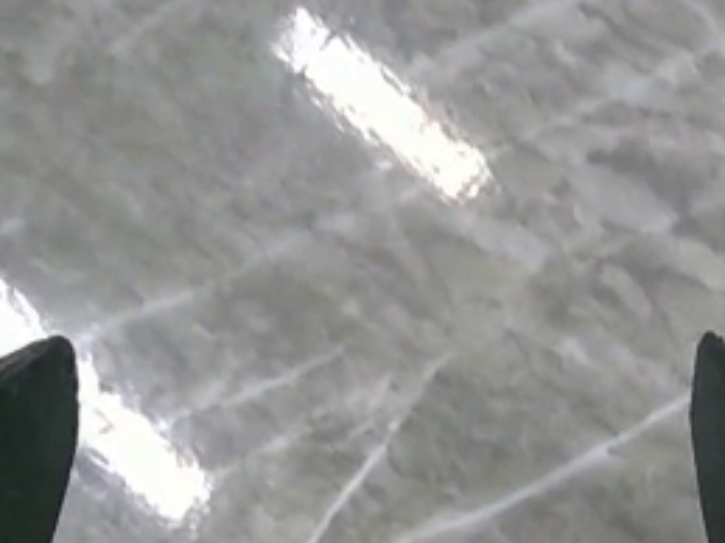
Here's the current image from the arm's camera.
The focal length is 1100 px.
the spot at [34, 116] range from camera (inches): 12
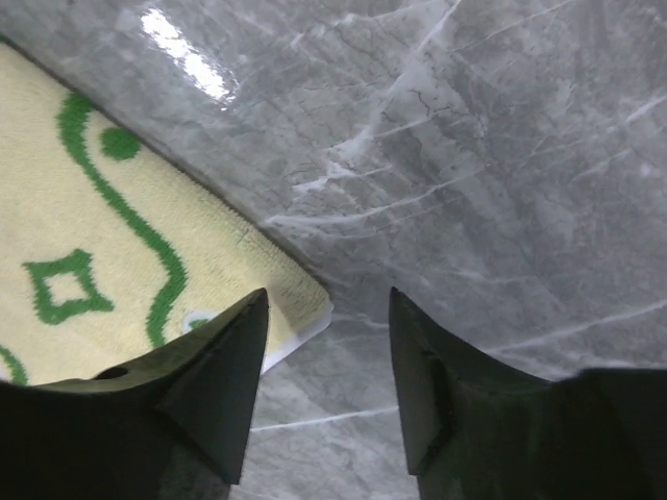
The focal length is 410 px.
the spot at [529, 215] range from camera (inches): 6
